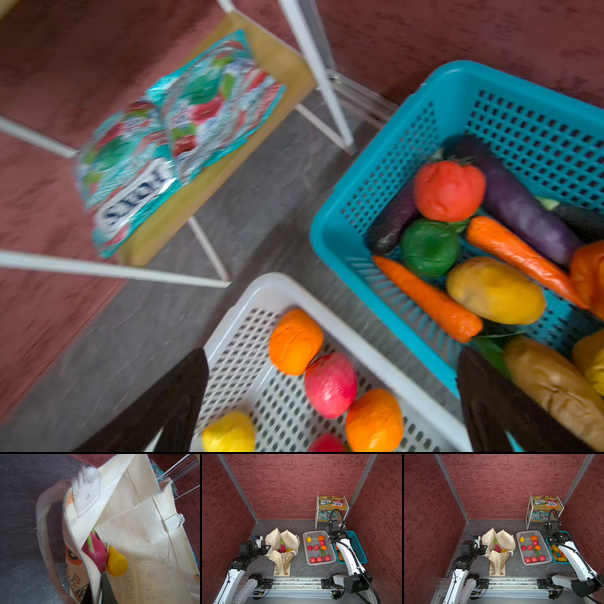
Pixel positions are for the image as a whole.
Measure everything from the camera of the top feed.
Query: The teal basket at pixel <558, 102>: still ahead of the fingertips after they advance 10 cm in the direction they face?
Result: yes
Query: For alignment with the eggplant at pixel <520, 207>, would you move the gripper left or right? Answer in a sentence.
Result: With the gripper as reference, the eggplant at pixel <520, 207> sits to the right.
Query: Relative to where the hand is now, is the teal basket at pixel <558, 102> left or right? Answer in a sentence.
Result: To line up with the teal basket at pixel <558, 102>, the gripper must shift right.
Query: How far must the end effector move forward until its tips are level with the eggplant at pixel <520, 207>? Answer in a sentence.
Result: Moving straight along its axis, the tool tip reaches the level of the eggplant at pixel <520, 207> after 7.6 in.
